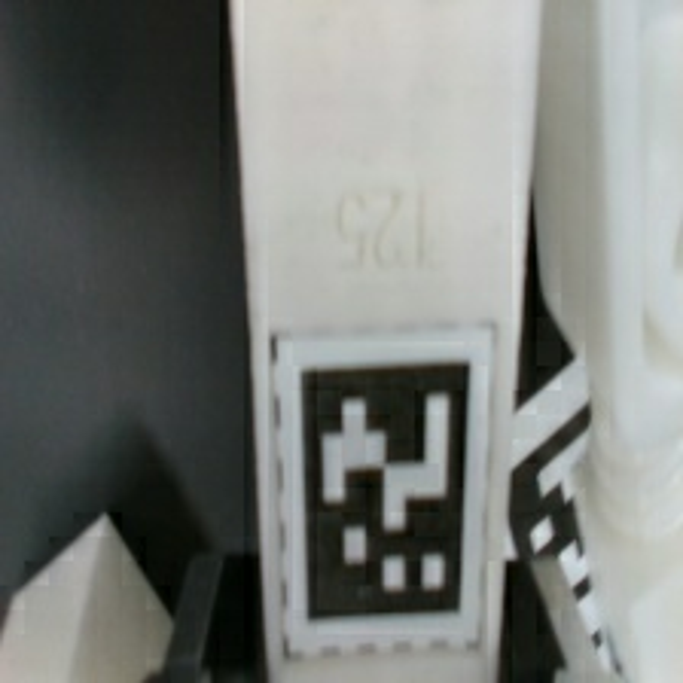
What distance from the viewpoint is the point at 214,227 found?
0.110 meters

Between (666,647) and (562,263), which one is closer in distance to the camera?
(562,263)

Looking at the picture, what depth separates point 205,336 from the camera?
11.8 centimetres

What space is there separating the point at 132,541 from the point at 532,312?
11.4cm

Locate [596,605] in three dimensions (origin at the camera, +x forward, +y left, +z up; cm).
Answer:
(16.7, -8.6, -5.2)

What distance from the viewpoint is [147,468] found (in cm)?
12.6

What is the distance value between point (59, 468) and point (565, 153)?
0.125m

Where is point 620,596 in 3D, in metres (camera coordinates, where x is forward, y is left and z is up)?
(0.131, -0.074, -0.040)

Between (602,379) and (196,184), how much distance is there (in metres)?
0.090

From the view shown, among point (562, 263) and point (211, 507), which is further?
point (211, 507)

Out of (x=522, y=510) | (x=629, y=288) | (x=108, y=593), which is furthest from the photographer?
(x=522, y=510)

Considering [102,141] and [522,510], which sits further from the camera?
[522,510]

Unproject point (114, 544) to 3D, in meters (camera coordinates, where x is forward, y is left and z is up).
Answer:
(0.130, 0.062, -0.031)

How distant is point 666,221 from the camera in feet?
0.294

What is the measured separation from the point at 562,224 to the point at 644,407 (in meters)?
0.027

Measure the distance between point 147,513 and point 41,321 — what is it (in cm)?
3.9

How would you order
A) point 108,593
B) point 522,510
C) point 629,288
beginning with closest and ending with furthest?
point 629,288 < point 108,593 < point 522,510

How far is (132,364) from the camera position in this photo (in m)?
0.117

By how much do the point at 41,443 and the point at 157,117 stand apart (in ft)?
0.188

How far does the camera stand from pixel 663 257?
0.092m

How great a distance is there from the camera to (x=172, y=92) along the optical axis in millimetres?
100

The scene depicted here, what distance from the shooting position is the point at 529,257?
0.125 metres

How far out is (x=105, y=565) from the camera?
12.6 centimetres
